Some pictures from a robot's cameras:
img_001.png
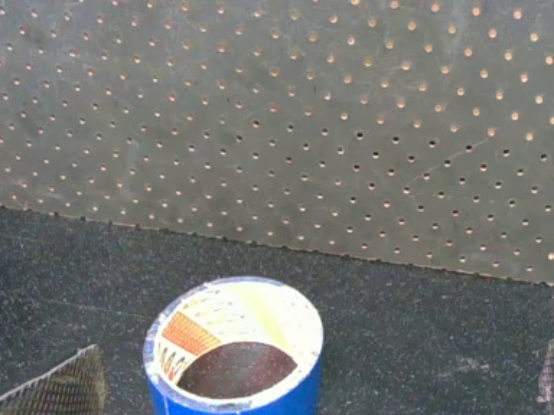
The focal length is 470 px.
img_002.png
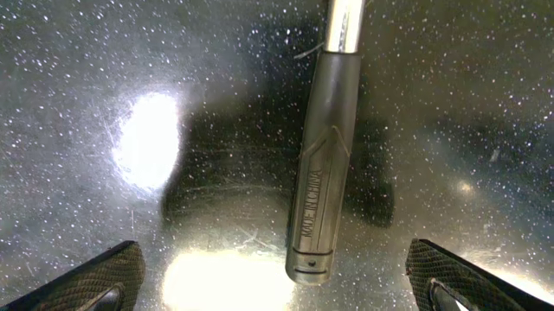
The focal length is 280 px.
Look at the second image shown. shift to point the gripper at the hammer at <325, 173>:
right by 1.6 cm and up by 2.6 cm
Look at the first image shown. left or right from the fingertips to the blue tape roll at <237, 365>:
left
